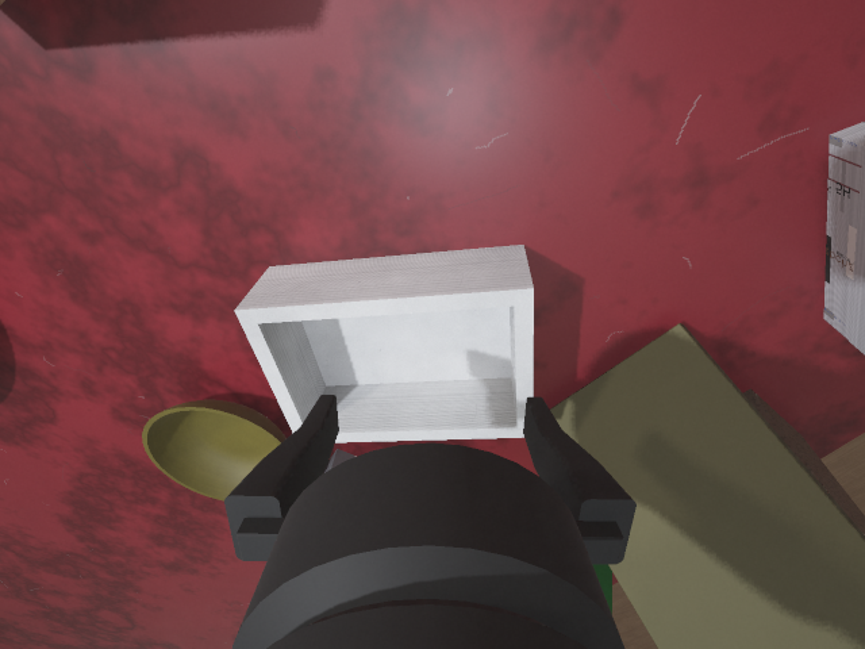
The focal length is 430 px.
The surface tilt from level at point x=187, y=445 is 43°.
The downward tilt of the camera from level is 54°.
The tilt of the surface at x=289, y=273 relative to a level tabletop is 90°.
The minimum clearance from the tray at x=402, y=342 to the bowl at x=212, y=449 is 26 mm.
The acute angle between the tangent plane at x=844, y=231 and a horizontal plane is 90°.
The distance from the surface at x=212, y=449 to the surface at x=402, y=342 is 177 mm.
